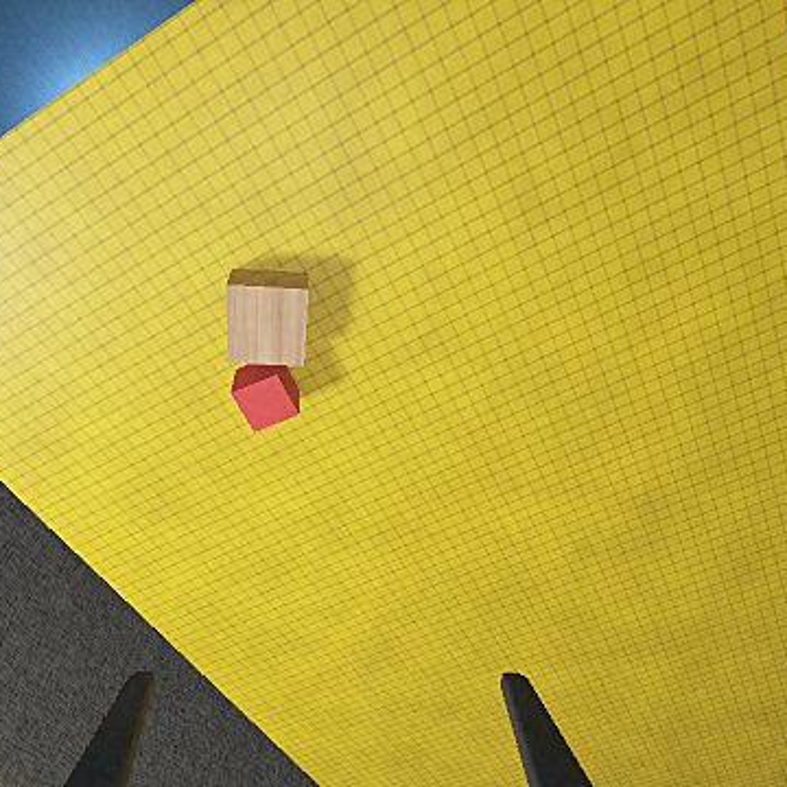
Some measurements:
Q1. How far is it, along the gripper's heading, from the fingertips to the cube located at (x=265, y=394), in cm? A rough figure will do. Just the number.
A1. 30

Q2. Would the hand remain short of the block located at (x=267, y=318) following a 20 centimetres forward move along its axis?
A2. Yes.

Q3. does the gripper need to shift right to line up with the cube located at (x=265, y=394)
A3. No.

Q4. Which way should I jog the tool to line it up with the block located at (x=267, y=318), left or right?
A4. left

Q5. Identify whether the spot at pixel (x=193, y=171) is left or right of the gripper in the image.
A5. left

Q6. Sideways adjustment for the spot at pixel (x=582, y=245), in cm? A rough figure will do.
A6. right by 17

